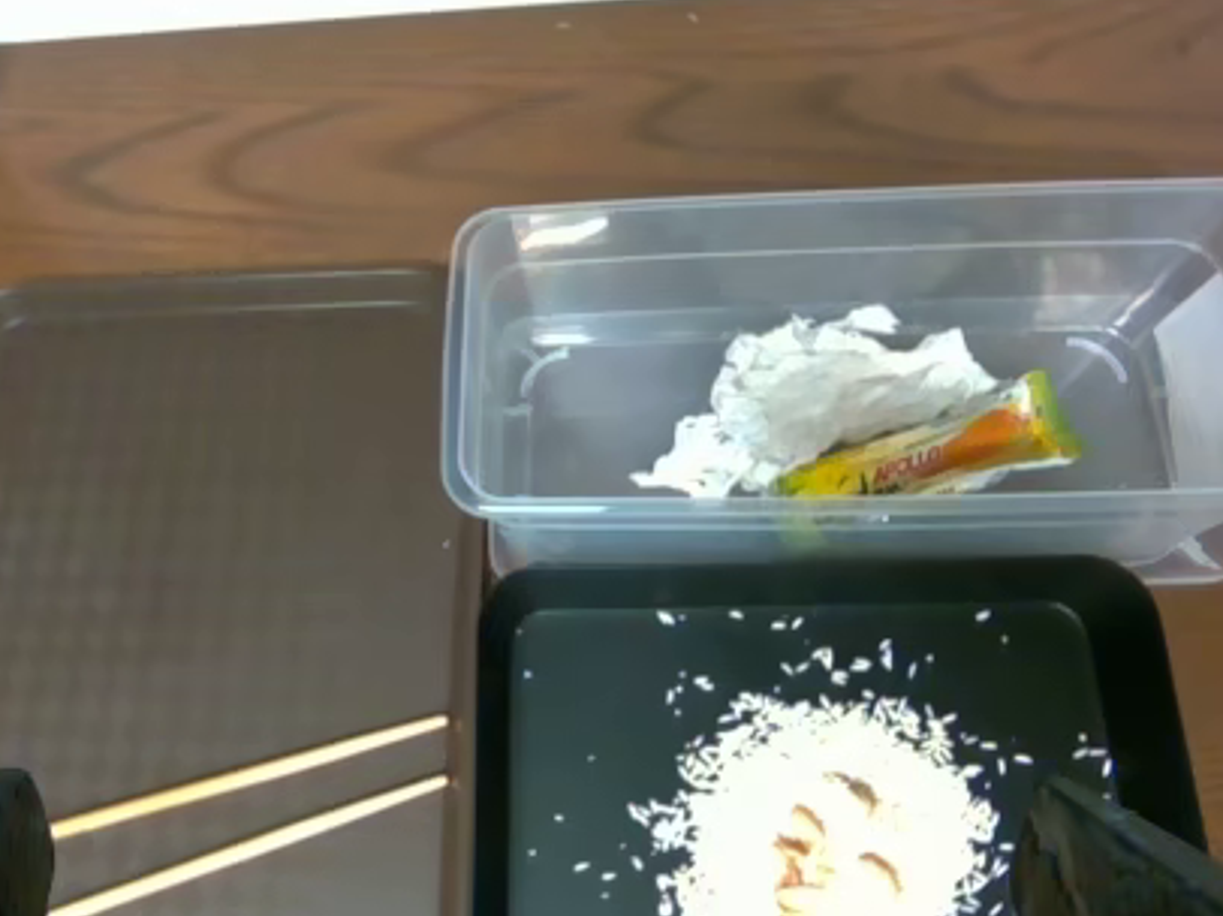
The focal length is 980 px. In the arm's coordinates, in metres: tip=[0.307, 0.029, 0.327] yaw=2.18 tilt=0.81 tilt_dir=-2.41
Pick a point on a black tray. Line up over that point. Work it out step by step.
Black tray: at (576, 733)
Going straight down, the gripper lands at: (619, 879)
Error right in the picture: about -0.018 m
Error up in the picture: about 0.059 m
Picture right, in the arm's axes = (cos(yaw), sin(yaw)) = (cos(2.18), sin(2.18)) = (-0.572, 0.820)
Picture up, in the arm's axes = (-sin(yaw), cos(yaw)) = (-0.820, -0.572)
Move = error right * picture right + error up * picture up = -0.018 * (-0.572, 0.820) + 0.059 * (-0.820, -0.572) = (-0.038, -0.049) m
New position = tip + move = (0.307, 0.029) + (-0.038, -0.049) = (0.269, -0.020) m
Distance to move = sqrt((-0.038)^2 + (-0.049)^2) = 0.062 m
Lined up before moving (within 0.02 m)? 0.062 >= 0.02, so no
